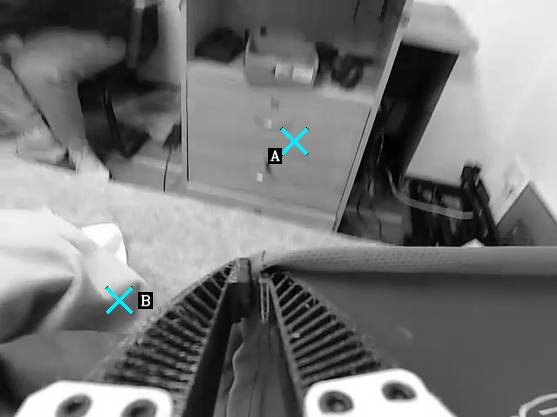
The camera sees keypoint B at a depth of 0.306 m.
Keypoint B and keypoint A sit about 0.803 m from each other.
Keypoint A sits 1.050 m from the camera.
